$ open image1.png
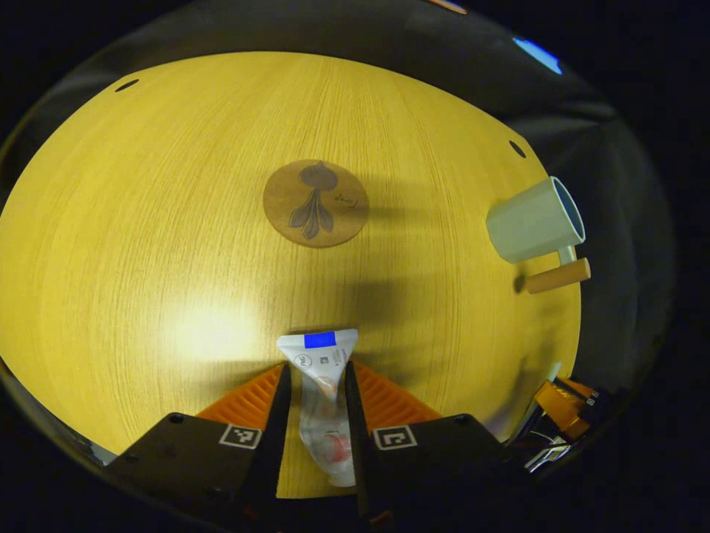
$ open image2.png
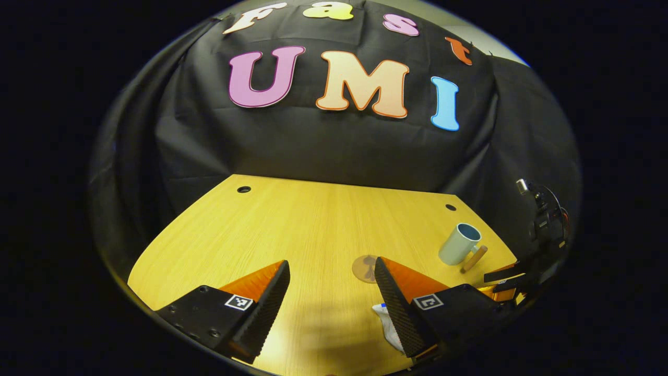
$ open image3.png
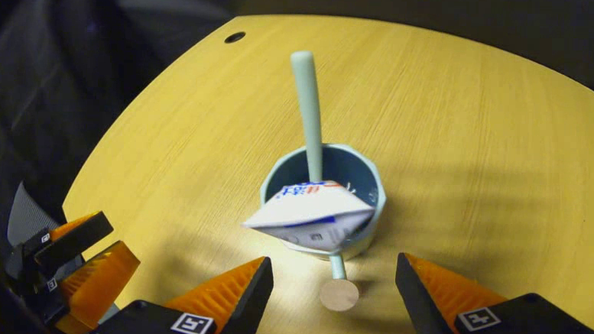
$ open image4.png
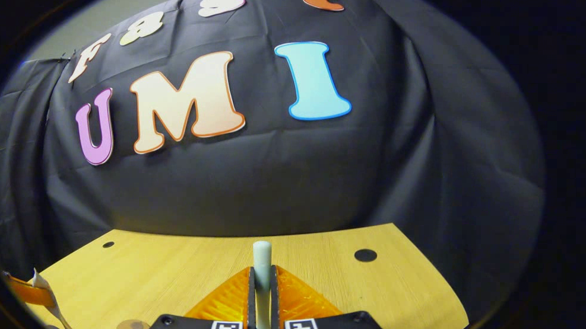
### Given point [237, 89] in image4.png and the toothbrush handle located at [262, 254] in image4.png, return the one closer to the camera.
The toothbrush handle located at [262, 254] in image4.png

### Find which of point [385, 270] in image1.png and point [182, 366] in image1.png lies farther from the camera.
Point [385, 270] in image1.png

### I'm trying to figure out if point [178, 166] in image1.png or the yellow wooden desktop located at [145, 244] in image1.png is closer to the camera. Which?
The yellow wooden desktop located at [145, 244] in image1.png

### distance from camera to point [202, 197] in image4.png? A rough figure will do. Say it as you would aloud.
Five hundred twelve millimetres

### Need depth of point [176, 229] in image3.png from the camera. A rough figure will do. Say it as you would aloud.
Two hundred seventy-nine millimetres

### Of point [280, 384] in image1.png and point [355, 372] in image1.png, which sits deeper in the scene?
Point [355, 372] in image1.png

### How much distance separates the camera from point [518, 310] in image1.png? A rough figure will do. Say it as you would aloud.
Two hundred thirty-six millimetres

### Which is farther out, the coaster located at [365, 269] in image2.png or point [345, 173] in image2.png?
Point [345, 173] in image2.png

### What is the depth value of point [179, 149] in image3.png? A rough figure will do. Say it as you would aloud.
Three hundred forty-nine millimetres

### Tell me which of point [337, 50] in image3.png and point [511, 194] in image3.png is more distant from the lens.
Point [337, 50] in image3.png

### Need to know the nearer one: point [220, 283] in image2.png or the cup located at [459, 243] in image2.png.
Point [220, 283] in image2.png

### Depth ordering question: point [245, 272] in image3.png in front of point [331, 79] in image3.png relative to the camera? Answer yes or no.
Yes

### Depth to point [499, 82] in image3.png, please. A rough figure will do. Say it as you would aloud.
Two hundred seventy-three millimetres

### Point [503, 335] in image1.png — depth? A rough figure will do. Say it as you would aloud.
Two hundred seventeen millimetres

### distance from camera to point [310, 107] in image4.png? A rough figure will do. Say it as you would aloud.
Five hundred twelve millimetres

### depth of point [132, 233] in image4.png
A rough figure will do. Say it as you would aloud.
Five hundred four millimetres

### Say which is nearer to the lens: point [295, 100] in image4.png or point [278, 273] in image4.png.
Point [278, 273] in image4.png

